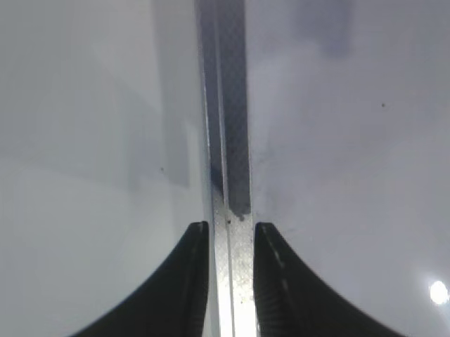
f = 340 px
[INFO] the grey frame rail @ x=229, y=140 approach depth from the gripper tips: 0.032 m.
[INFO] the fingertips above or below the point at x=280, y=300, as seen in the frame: Above.
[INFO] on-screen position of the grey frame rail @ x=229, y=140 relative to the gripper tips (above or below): Above.
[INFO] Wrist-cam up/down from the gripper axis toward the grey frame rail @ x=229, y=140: Up.
